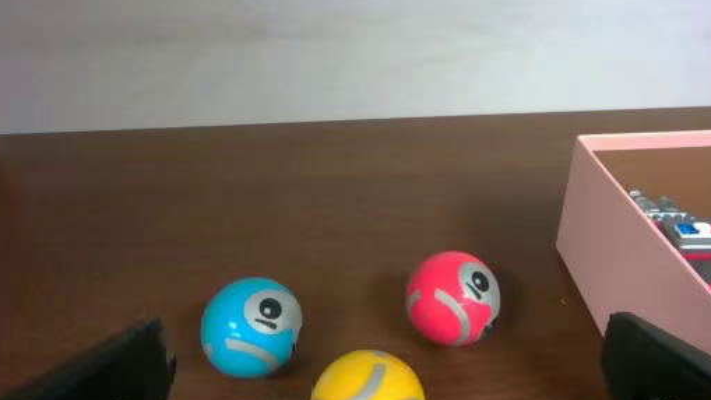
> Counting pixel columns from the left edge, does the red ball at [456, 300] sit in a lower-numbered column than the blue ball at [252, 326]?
no
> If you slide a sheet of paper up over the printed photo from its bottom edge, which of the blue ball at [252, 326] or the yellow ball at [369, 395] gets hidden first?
the yellow ball
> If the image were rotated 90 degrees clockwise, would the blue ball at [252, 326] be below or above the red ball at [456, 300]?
above
